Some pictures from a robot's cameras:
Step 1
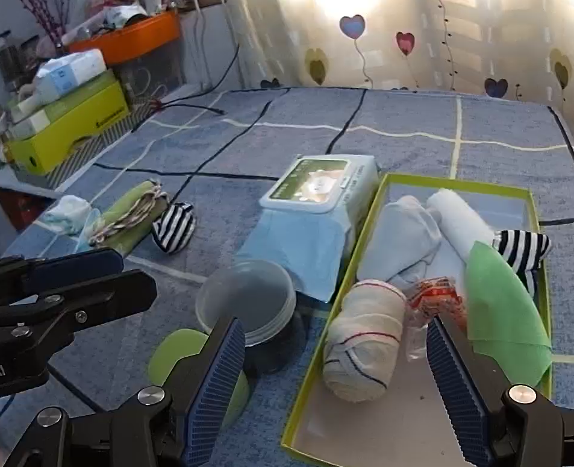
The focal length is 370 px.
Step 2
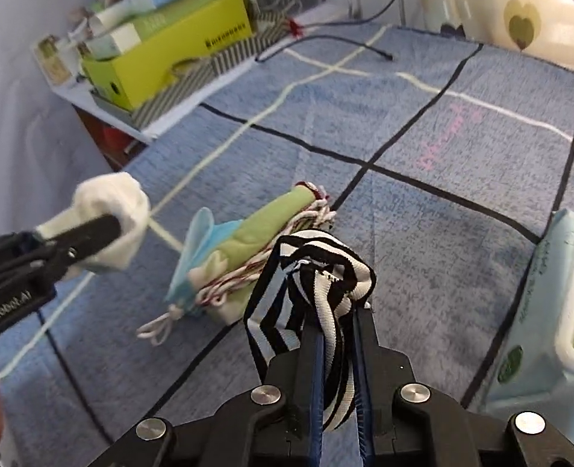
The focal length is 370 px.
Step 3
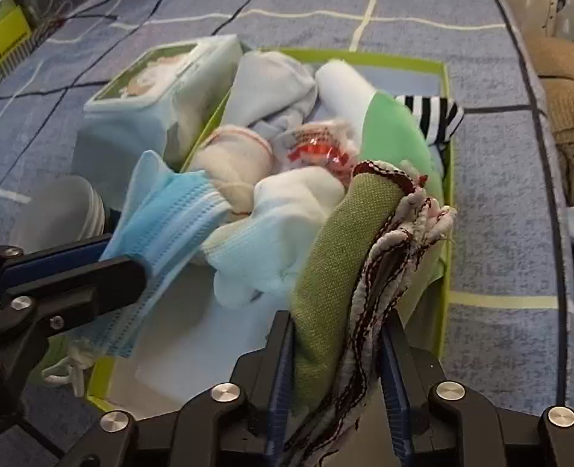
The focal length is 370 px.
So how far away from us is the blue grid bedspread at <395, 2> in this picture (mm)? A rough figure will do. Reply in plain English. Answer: It's 377 mm away.
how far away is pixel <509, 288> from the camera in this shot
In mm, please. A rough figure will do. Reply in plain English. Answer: About 171 mm.
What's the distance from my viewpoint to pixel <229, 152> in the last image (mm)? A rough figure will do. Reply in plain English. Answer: It's about 200 mm away.
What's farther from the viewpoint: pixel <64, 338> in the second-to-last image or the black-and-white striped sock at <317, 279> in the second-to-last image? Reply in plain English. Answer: The farther one is pixel <64, 338> in the second-to-last image.
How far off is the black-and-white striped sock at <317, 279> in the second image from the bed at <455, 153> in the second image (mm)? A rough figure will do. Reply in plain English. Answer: About 257 mm apart.
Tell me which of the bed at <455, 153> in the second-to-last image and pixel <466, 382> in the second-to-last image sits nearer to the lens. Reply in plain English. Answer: Pixel <466, 382> in the second-to-last image, it seems.
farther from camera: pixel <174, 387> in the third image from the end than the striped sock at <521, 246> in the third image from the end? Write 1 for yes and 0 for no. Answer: 0
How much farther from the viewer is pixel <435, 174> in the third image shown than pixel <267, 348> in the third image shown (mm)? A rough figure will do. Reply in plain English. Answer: 66 mm farther.
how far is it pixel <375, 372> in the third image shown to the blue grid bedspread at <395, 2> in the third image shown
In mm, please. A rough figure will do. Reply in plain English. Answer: Just about 436 mm.
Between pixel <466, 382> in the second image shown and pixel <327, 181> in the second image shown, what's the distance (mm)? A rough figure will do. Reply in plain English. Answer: approx 204 mm
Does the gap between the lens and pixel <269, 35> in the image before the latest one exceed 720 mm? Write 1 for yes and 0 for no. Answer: 0
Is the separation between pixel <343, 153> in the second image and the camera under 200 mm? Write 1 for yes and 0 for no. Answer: 0
